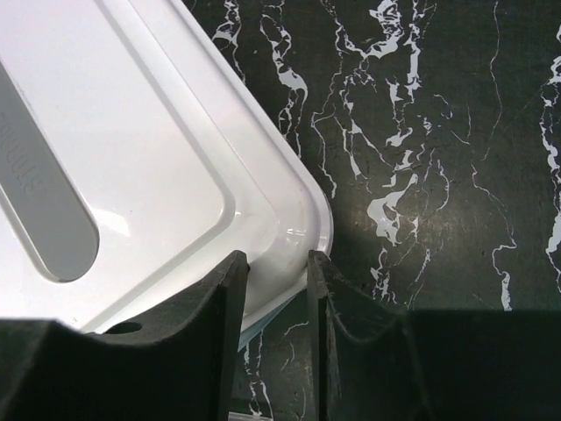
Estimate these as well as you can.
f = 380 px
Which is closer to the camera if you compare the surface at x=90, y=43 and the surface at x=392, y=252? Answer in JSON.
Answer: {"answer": "surface at x=90, y=43"}
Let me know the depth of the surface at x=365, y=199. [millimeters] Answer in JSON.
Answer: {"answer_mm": 304}
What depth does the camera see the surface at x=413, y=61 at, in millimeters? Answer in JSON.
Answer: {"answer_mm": 304}
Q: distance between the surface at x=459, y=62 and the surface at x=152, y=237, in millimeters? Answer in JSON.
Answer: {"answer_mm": 268}
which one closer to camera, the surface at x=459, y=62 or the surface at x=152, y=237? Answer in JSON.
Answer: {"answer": "surface at x=152, y=237"}
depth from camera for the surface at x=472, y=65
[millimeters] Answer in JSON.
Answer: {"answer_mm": 292}
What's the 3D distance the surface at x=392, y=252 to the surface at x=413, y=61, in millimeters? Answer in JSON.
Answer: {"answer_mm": 155}
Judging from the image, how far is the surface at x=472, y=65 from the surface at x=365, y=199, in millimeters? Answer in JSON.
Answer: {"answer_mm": 134}
